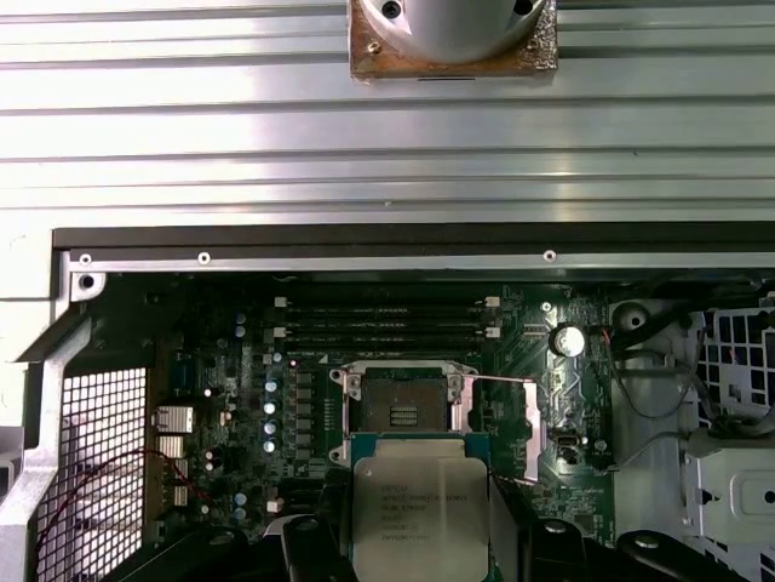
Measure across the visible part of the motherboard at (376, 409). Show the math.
Physical size ≈ 30.3 cm
Endpoints: (158, 406), (611, 414)
Size in pixels = √((611 − 158)² + (414 − 406)²) = 453 px
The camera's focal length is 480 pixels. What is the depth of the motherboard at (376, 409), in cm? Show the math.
Distance from the camera = focal length × physical size / size in pixels = 480 × 30.3 / 453 = 32.1 cm
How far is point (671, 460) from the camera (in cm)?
33.7
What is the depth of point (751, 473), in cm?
24.3
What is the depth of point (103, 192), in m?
0.380
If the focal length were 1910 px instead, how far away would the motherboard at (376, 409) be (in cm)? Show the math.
Distance from the camera = focal length × physical size / size in pixels = 1910 × 30.3 / 453 = 127.8 cm
